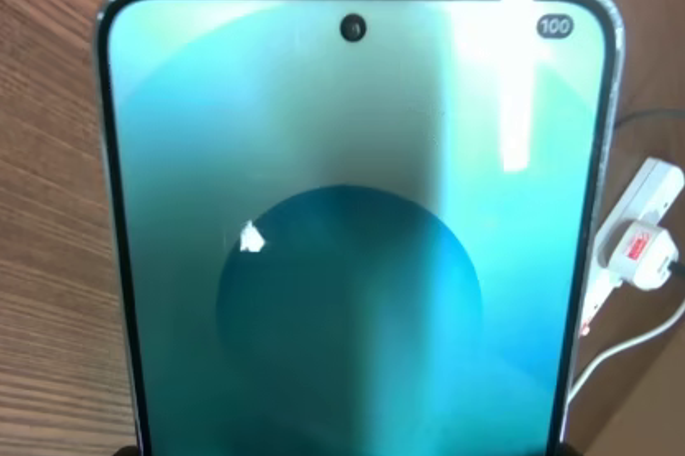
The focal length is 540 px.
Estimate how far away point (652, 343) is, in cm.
73.7
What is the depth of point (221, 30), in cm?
6.9
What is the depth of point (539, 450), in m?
0.087
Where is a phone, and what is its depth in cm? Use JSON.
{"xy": [358, 132], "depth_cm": 7.3}
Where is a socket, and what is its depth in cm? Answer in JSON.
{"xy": [654, 188], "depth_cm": 45.0}
